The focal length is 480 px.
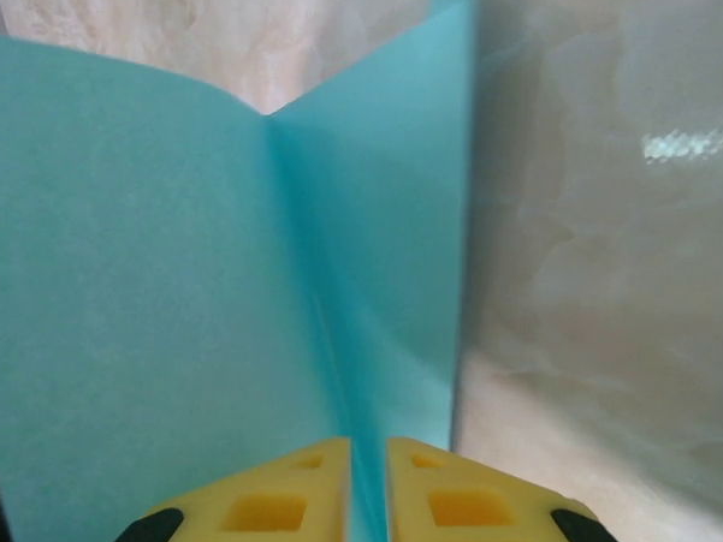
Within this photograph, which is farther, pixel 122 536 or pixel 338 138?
pixel 338 138

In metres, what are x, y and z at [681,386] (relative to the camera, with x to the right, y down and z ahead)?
(0.053, 0.019, 0.077)

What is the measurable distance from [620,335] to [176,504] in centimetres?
7.7

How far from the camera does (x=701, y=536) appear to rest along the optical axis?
8.0cm

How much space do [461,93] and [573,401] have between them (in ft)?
0.22

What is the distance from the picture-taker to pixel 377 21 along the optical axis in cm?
11.0

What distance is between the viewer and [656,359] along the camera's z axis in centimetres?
8.0

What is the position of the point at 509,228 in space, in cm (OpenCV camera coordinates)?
(3.0, -0.9, 9.6)

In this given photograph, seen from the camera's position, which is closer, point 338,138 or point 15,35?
point 338,138

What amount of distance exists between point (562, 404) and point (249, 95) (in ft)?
0.44

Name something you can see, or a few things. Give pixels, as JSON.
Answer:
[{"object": "paper", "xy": [137, 286]}]

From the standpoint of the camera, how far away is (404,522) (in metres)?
0.06

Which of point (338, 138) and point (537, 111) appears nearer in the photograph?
point (537, 111)

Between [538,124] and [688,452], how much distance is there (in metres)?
0.06

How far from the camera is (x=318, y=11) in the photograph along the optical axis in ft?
0.41

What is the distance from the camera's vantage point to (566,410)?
0.313ft

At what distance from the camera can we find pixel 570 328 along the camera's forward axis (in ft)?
0.30

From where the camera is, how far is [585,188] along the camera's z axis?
0.08 m
